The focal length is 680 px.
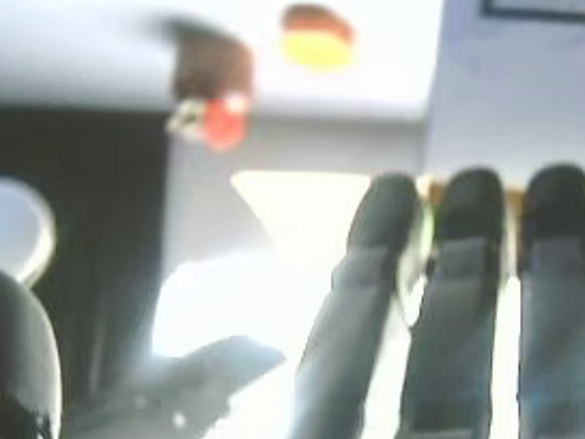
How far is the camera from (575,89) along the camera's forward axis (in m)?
0.198

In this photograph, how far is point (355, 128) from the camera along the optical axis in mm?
638

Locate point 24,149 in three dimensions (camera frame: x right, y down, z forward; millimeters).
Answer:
(-284, -72, 754)

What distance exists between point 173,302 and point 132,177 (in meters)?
0.134

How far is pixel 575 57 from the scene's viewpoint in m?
0.200

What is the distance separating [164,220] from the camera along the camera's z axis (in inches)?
28.09

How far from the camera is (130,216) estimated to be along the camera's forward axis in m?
0.724

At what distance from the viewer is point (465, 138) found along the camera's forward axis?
0.660 feet

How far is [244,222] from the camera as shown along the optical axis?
0.680m

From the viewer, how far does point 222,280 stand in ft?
2.265

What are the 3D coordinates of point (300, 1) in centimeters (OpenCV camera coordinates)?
(0.5, -13.4, 44.1)

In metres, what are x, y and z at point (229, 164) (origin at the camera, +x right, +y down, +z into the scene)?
(-0.061, -0.052, 0.681)

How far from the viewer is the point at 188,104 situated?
1.710 feet

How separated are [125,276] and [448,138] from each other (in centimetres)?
57.5
